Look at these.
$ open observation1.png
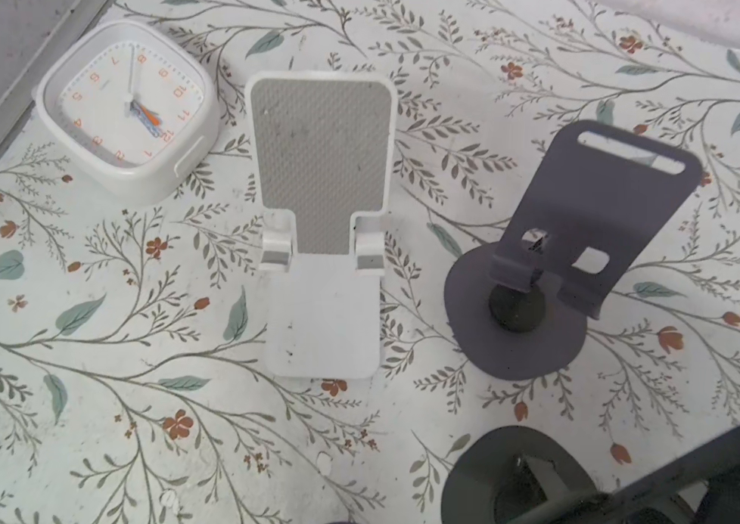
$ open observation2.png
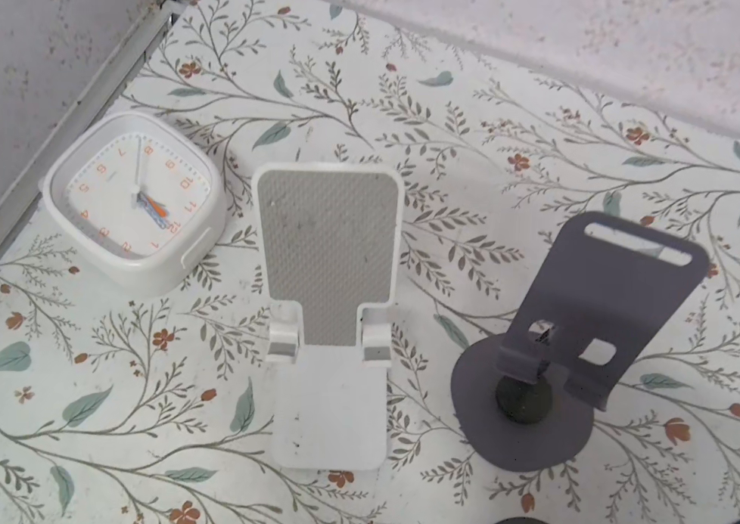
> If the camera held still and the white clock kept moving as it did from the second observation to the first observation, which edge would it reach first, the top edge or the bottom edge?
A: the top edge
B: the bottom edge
A
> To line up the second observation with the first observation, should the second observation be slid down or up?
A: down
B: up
B
